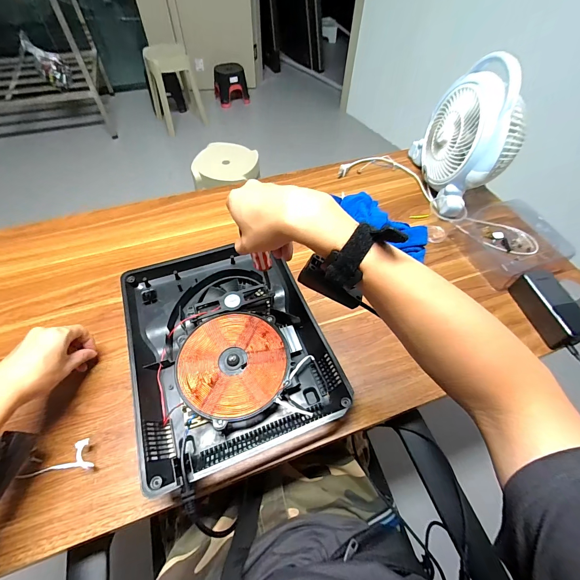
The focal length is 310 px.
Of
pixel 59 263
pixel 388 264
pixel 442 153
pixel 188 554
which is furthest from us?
pixel 442 153

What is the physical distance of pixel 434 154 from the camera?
28.39 inches

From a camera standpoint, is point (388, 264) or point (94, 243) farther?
point (94, 243)

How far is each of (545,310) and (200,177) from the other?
1.184 m

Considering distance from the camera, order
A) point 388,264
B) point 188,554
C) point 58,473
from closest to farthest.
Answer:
point 388,264 < point 58,473 < point 188,554

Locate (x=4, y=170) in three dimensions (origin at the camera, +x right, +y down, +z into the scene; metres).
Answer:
(-1.544, -0.648, 1.669)

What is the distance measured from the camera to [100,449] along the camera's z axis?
420 millimetres

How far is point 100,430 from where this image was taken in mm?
435

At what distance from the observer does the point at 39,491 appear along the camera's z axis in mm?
392

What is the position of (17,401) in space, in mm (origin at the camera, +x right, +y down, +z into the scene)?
(-308, 126, 349)

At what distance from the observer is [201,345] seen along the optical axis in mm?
449

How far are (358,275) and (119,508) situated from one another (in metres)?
0.412

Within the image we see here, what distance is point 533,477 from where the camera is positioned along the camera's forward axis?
8.56 inches

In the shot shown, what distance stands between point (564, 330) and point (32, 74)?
9.399 feet

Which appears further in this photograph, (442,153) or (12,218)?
(12,218)

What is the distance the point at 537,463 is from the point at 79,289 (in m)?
0.678

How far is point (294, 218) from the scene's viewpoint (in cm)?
27.8

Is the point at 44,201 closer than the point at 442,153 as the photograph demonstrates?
No

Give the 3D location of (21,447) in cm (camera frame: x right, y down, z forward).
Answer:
(-31.8, 18.7, 36.6)

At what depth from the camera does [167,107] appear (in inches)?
83.66

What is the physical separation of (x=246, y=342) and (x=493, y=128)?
0.596 m

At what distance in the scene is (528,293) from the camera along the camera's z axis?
556 millimetres

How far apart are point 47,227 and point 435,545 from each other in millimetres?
924
